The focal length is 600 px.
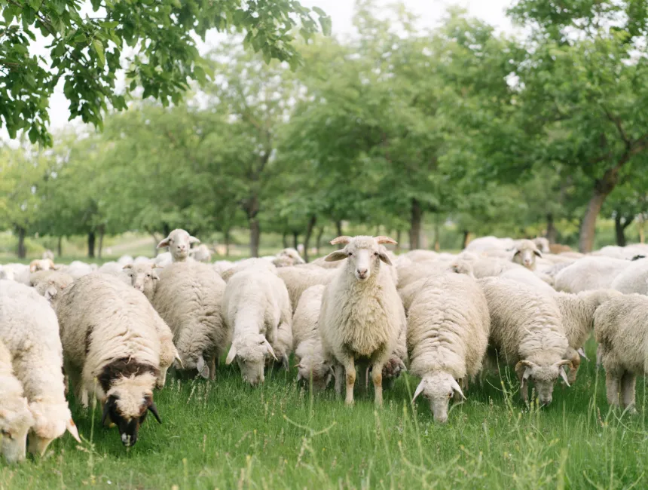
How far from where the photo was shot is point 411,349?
6.30 metres

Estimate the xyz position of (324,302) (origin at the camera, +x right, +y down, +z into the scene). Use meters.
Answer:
(0.00, 0.64, 6.61)

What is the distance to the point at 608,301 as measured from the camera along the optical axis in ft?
20.4

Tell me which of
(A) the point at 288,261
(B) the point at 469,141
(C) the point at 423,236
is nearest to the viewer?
(A) the point at 288,261

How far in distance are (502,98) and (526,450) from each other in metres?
17.0

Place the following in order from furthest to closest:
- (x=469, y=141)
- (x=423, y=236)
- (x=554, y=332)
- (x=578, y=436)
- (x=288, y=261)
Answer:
(x=423, y=236)
(x=469, y=141)
(x=288, y=261)
(x=554, y=332)
(x=578, y=436)

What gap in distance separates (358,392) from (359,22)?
2332cm

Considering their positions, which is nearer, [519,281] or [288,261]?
[519,281]

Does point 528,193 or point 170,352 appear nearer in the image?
point 170,352

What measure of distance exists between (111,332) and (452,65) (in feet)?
56.9

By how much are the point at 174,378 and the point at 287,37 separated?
446cm

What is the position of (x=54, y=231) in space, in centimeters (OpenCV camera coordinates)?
(-2152, -105, 4784)

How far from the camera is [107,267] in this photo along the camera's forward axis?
434 inches

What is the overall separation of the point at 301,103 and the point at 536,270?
20.0 meters

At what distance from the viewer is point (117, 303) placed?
17.7 ft

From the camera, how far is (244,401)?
5.48m

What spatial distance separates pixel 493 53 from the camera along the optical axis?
1872 centimetres

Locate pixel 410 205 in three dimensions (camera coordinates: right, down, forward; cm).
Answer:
(336, -154, 2330)

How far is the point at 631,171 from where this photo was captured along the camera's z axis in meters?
19.4

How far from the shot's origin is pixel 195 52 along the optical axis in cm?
746

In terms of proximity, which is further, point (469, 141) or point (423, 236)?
point (423, 236)

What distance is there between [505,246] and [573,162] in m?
3.36

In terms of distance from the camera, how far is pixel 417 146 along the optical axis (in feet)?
79.6
